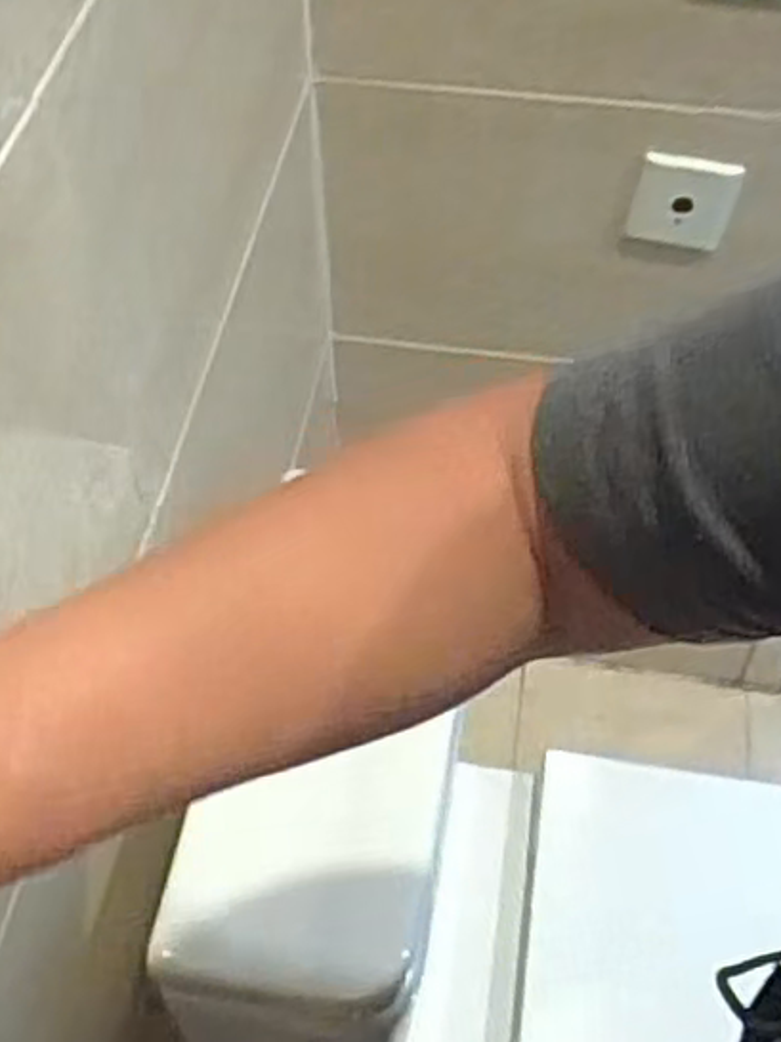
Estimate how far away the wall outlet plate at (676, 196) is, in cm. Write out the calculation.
Edge pixels: (632, 194), (734, 212)
Actual size ≈ 8.9 cm
Size in pixels = √((734 - 632)² + (212 - 194)²) = 104 px
Focal length ≈ 1230 px
Depth = focal length × actual size / size in pixels = 1230 × 8.9 / 104 = 105.3 cm
